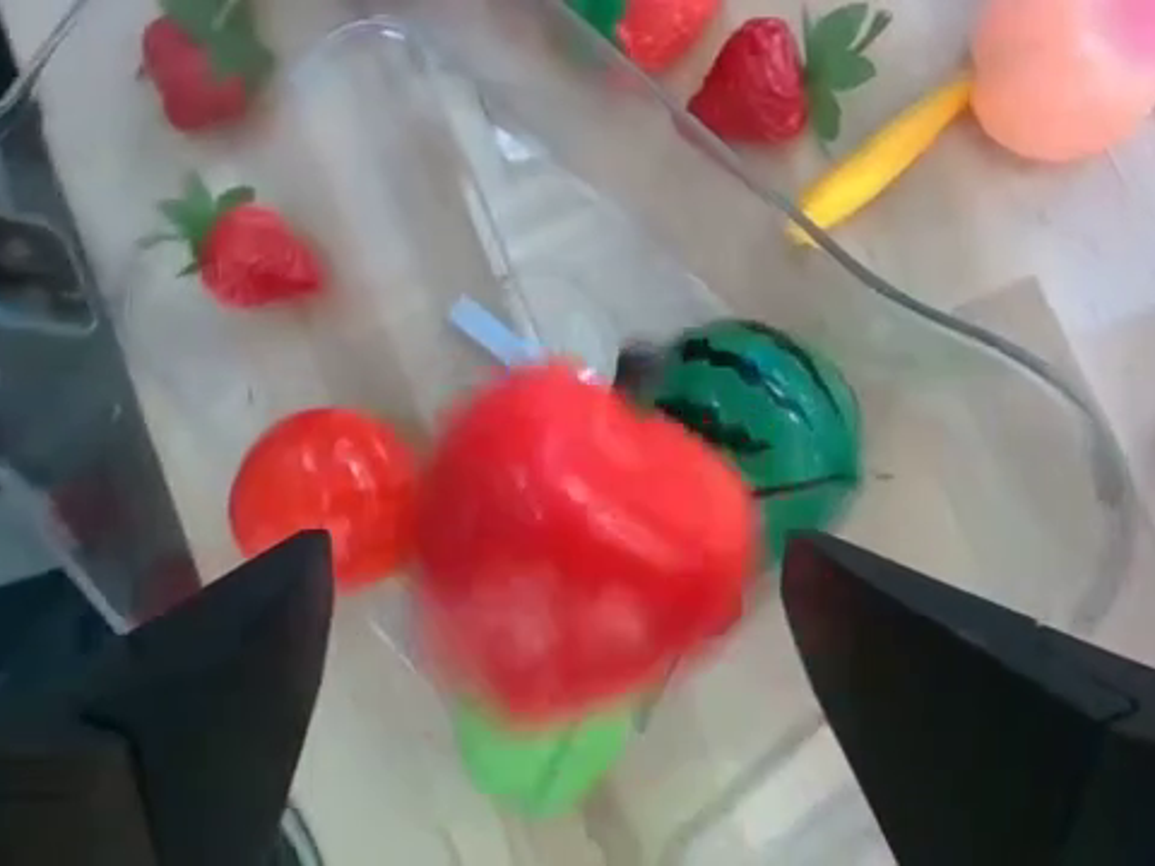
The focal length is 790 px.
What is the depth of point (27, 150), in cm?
28.6
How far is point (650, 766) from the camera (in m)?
0.24
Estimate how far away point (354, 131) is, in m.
0.26
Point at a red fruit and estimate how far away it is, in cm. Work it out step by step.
Position in the image: (747, 104)
Opposite edges: (716, 57), (807, 111)
Size in pixels = √((807 − 716)² + (111 − 57)²) = 106 px
Real size ≈ 2.9 cm
Distance from the camera = focal length × real size / size in pixels = 790 × 2.9 / 106 = 21.6 cm
